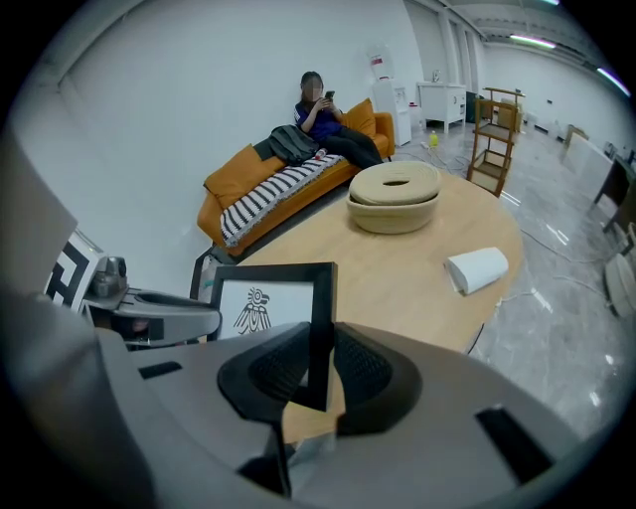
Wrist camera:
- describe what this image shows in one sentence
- A fisheye view from a gripper at a black-framed bird drawing by a light wood table with a lidded beige container and a white roll on it, while someone sits on an orange sofa behind looking at a phone.
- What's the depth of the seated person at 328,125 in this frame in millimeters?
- 1080 millimeters
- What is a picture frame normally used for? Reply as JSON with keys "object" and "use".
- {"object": "picture frame", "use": "holding and displaying a picture or photo"}
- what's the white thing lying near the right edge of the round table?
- a roll of white paper or tissue
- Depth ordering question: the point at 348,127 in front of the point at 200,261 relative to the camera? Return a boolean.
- True
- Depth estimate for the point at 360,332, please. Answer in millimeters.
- 90 millimeters
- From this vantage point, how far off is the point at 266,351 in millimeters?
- 64 millimeters
